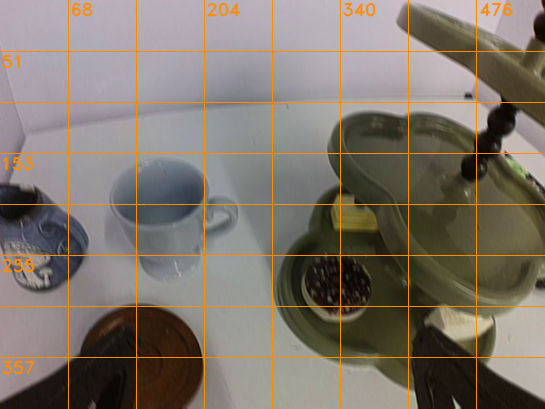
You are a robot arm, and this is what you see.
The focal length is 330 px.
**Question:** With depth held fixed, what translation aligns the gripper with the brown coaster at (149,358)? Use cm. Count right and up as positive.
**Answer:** (-10.9, -14.8)

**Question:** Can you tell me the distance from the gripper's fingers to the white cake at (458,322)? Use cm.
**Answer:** 23.1

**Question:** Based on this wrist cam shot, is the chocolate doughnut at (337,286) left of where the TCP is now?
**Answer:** No

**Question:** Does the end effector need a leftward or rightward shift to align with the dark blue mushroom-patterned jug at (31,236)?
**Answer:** left

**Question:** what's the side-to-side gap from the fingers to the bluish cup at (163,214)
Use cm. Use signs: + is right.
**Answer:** -11.6

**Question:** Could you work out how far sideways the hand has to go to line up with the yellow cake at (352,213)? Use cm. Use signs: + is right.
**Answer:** 8.5

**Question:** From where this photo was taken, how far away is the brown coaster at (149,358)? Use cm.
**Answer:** 23.3

